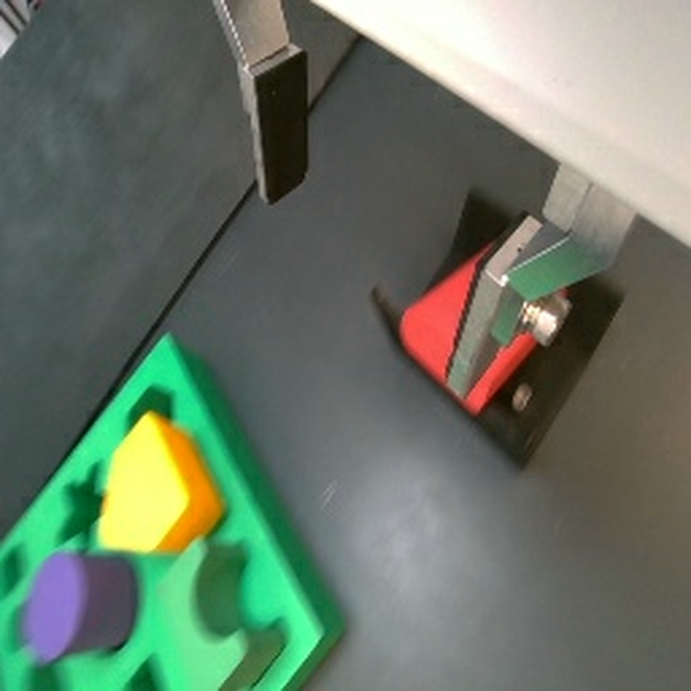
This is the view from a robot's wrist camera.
farther target (pixel (511,654), pixel (279,522)):
pixel (279,522)
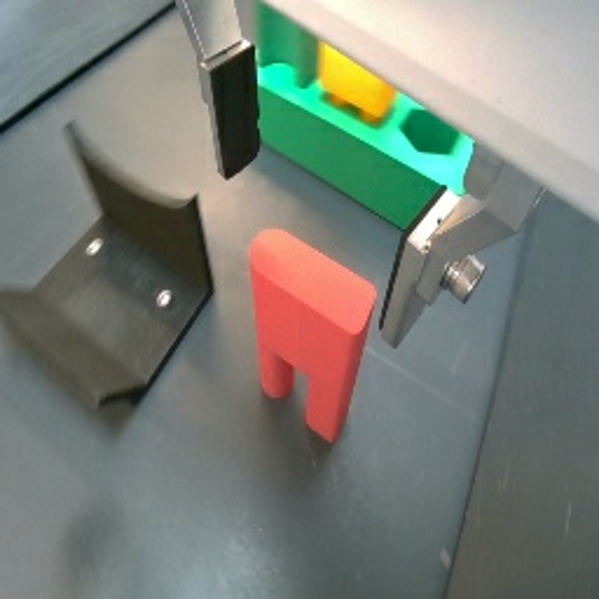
farther target (pixel (54,260), pixel (45,127)):
pixel (45,127)
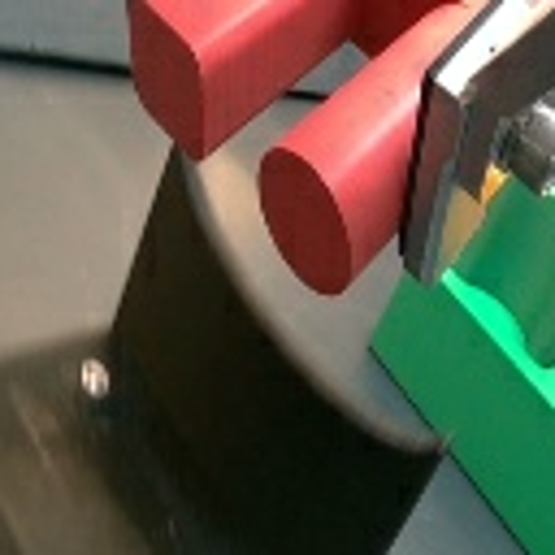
farther target (pixel (349,513), pixel (297,119)):
pixel (297,119)
